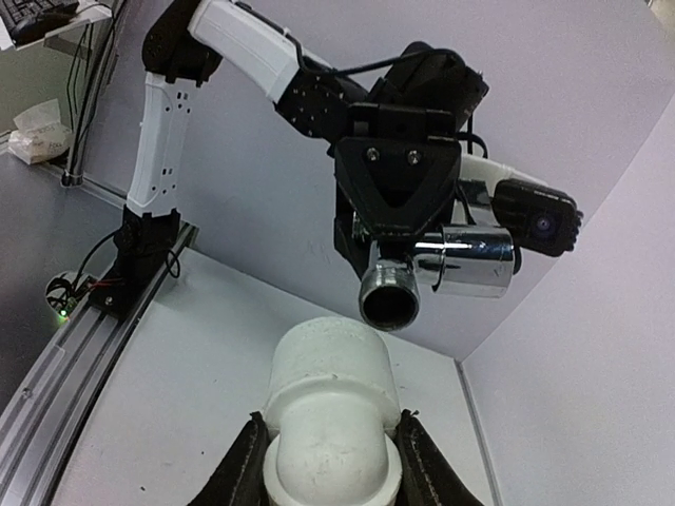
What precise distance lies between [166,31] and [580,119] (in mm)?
737

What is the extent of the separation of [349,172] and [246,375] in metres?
0.46

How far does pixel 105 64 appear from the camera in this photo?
1.715ft

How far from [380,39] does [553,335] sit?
0.69 meters

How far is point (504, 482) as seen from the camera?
597 millimetres

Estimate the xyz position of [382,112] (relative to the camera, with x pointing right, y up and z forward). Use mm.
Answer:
(29, 79, 191)

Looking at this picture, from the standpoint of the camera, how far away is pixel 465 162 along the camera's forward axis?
0.647 feet

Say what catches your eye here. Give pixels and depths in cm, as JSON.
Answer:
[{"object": "faucet", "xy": [443, 269], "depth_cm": 12.9}, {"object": "fitting", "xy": [332, 406], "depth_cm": 7.9}]

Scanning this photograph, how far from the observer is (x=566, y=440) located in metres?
0.52

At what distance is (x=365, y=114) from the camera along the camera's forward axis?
19.6cm

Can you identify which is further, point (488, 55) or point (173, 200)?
point (488, 55)

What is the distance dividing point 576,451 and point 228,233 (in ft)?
2.65

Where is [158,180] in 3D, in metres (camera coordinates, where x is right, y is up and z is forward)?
(-0.232, 0.099, 0.450)

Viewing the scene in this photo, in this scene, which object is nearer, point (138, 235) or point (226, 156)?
point (138, 235)

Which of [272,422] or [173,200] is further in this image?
[173,200]

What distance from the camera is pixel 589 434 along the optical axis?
1.594ft

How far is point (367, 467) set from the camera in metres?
0.07

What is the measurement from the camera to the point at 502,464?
0.63 meters
